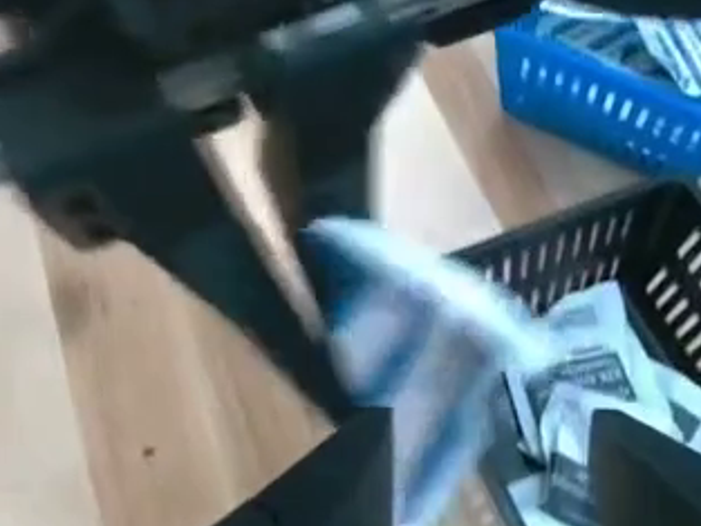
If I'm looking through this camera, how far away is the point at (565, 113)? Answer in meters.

0.296

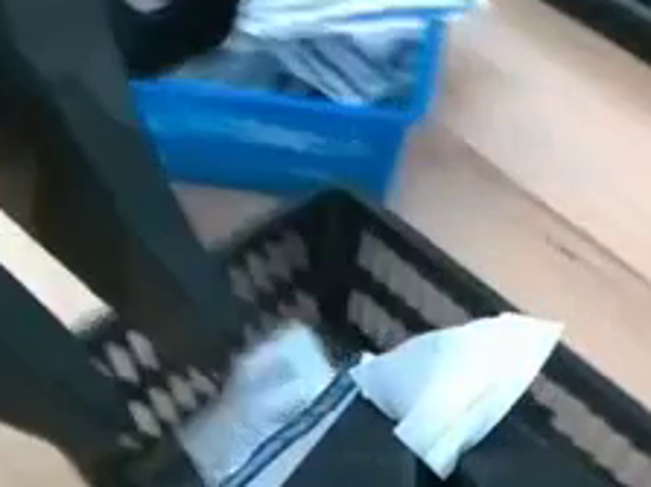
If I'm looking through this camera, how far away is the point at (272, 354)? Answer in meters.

0.287

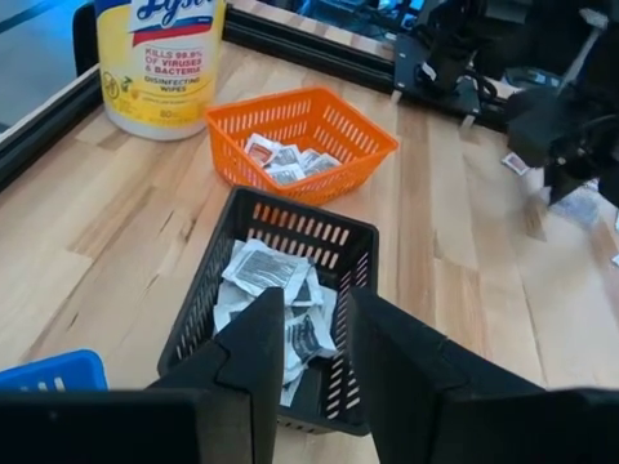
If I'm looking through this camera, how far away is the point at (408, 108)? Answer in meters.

0.595

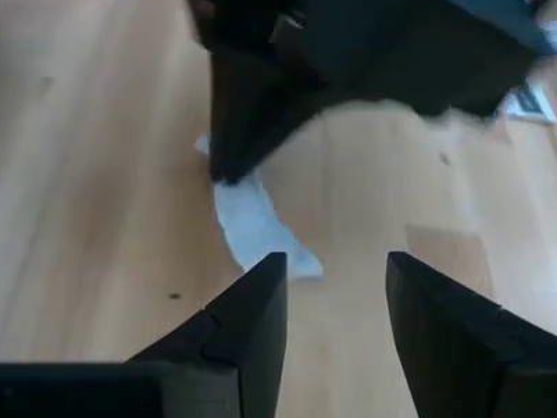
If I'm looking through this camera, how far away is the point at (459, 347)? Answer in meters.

0.069

